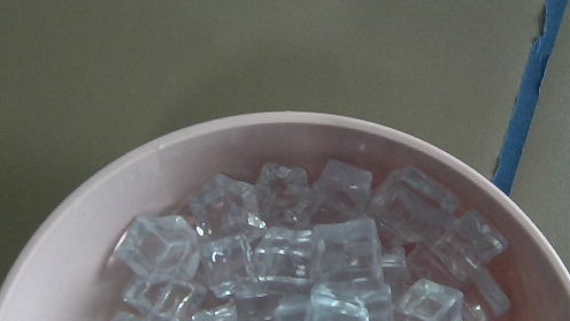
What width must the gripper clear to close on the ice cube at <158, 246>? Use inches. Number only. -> 1.2
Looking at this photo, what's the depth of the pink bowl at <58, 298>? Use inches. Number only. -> 7.5
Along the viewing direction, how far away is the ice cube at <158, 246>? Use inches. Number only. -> 8.1
